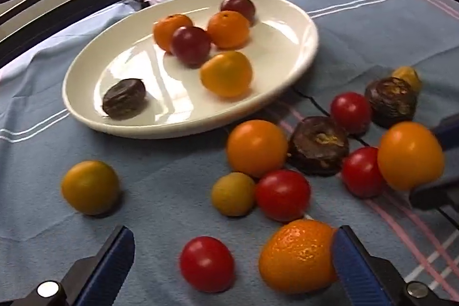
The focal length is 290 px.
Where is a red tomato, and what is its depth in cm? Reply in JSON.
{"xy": [282, 193], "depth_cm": 15.7}
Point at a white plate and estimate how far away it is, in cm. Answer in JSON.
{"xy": [282, 49], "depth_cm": 27.5}
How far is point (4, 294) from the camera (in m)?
0.149
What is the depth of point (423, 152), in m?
0.118
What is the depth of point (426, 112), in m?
0.207
